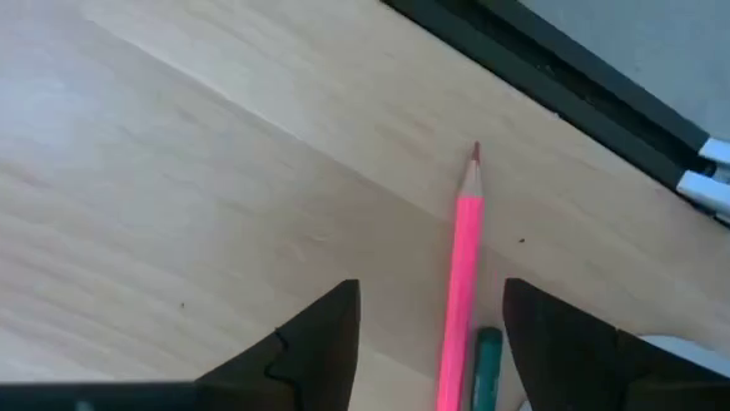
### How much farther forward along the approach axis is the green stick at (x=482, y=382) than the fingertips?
about 1.1 cm

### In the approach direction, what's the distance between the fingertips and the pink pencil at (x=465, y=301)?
about 1.6 cm

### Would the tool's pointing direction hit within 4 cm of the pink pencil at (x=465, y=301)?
yes

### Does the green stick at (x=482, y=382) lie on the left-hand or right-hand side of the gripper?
right

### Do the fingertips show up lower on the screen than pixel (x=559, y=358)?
no

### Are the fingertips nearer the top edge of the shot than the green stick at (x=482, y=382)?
yes

